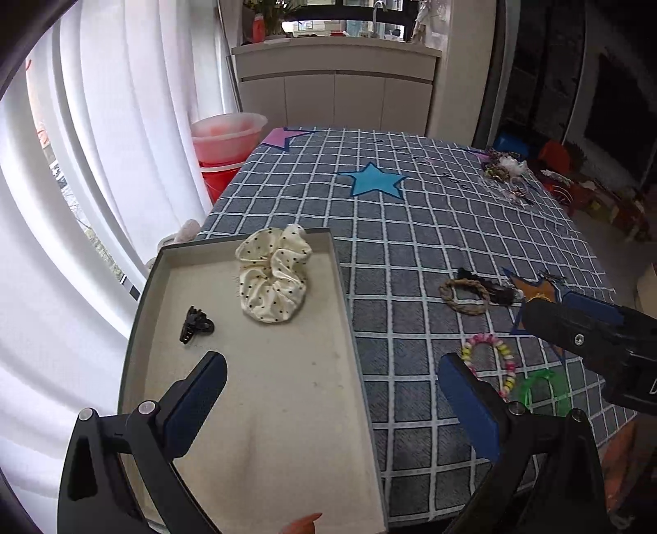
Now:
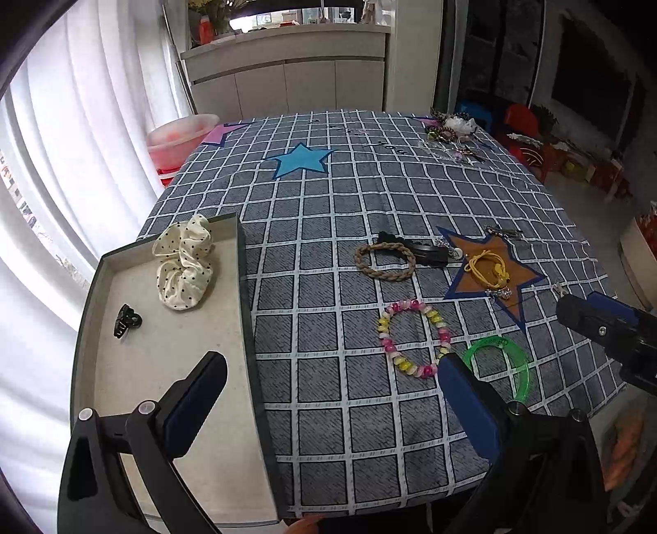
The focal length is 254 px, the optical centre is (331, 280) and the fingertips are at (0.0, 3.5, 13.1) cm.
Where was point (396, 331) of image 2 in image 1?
[475, 360]
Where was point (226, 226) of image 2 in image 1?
[317, 240]
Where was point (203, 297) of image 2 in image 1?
[295, 312]
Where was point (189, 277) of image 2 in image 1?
[285, 290]
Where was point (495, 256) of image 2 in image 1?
[546, 299]
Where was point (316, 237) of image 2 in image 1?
[403, 265]
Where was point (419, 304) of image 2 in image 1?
[493, 338]
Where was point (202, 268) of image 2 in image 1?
[299, 282]
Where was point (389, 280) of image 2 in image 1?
[468, 313]
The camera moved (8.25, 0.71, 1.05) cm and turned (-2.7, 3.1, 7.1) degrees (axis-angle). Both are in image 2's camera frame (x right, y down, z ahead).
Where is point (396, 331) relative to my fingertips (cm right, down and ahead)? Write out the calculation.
In image 1: (475, 360)
Lens distortion: too large to triangulate
Depth ≈ 21.5 cm
Right of the camera ≈ 5.8 cm
Down from the camera ≈ 4.5 cm
Offset = (right, down, depth) - fingertips = (5.8, 4.5, 21.5) - (0.0, 3.5, 13.1) = (5.8, 1.0, 8.4) cm
Between the fingers? no
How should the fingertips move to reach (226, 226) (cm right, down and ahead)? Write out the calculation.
In image 1: (317, 240)
Lens distortion: too large to triangulate
Depth ≈ 27.1 cm
Right of the camera ≈ -12.1 cm
Down from the camera ≈ -6.3 cm
Offset = (right, down, depth) - fingertips = (-12.1, -6.3, 27.1) - (0.0, 3.5, 13.1) = (-12.1, -9.8, 14.0) cm
Between the fingers? no
